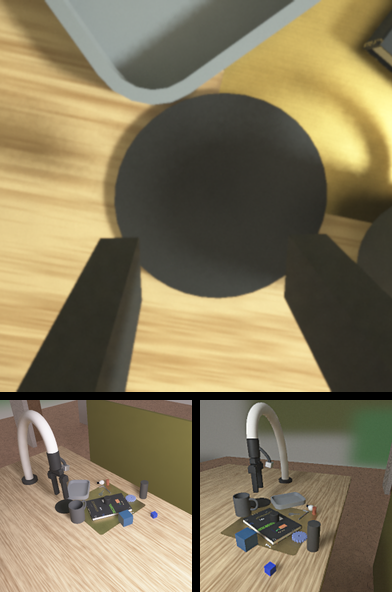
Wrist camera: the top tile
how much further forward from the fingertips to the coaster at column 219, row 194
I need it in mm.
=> 60
